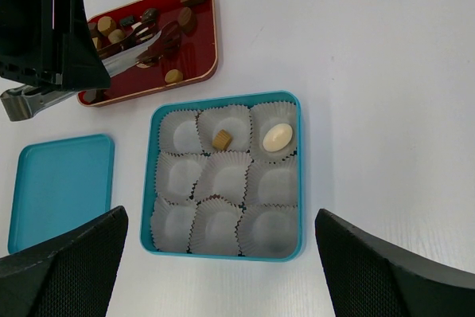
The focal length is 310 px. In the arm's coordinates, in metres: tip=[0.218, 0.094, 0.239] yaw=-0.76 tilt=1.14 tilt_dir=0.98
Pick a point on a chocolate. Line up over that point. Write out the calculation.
Chocolate: pixel (186, 17)
Spot straight below the gripper: (290, 238)
Error right in the image ≈ -0.133 m
Error up in the image ≈ 0.320 m
Image right, in the arm's axes = (cos(yaw), sin(yaw)) = (cos(-0.76), sin(-0.76)) = (0.725, -0.689)
Image up, in the arm's axes = (-sin(yaw), cos(yaw)) = (0.689, 0.725)
Move = error right × image right + error up × image up = -0.133 × (0.725, -0.689) + 0.320 × (0.689, 0.725) = (0.124, 0.324) m
Goal = tip + move = (0.218, 0.094) + (0.124, 0.324) = (0.342, 0.418) m
Distance to move = √(0.124² + 0.324²) = 0.347 m
Lined up to begin with (within 0.02 m)? 0.347 ≥ 0.02, so no
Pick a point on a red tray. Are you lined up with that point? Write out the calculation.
Red tray: pixel (195, 59)
Spot straight below the gripper: (290, 238)
Error right in the image ≈ -0.125 m
Error up in the image ≈ 0.258 m
Image right, in the arm's axes = (cos(yaw), sin(yaw)) = (cos(-0.76), sin(-0.76)) = (0.725, -0.689)
Image up, in the arm's axes = (-sin(yaw), cos(yaw)) = (0.689, 0.725)
Move = error right × image right + error up × image up = -0.125 × (0.725, -0.689) + 0.258 × (0.689, 0.725) = (0.087, 0.273) m
Goal = tip + move = (0.218, 0.094) + (0.087, 0.273) = (0.305, 0.367) m
Distance to move = √(0.087² + 0.273²) = 0.287 m
Lined up (within 0.02 m)? 0.287 ≥ 0.02, so no
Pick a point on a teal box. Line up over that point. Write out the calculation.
Teal box: pixel (250, 100)
Spot straight below the gripper: (290, 238)
Error right in the image ≈ -0.035 m
Error up in the image ≈ 0.160 m
Image right, in the arm's axes = (cos(yaw), sin(yaw)) = (cos(-0.76), sin(-0.76)) = (0.725, -0.689)
Image up, in the arm's axes = (-sin(yaw), cos(yaw)) = (0.689, 0.725)
Move = error right × image right + error up × image up = -0.035 × (0.725, -0.689) + 0.160 × (0.689, 0.725) = (0.085, 0.140) m
Goal = tip + move = (0.218, 0.094) + (0.085, 0.140) = (0.303, 0.234) m
Distance to move = √(0.085² + 0.140²) = 0.164 m
Lined up to begin with (within 0.02 m)? 0.164 ≥ 0.02, so no
